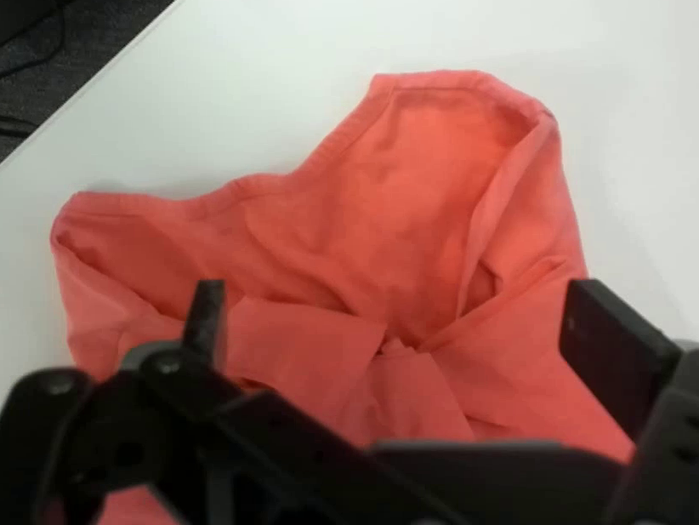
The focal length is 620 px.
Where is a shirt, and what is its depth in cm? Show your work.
Position in the image: (353, 226)
Endpoints: (50, 235), (586, 269)
Size in pixels = sqrt((586 - 50)^2 + (269 - 235)^2) = 537 px
Actual size ≈ 29.2 cm
Depth = focal length * actual size / size in pixels = 620 * 29.2 / 537 = 33.7 cm
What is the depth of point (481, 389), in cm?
36.1
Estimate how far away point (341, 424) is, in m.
0.334
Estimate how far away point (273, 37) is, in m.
0.324
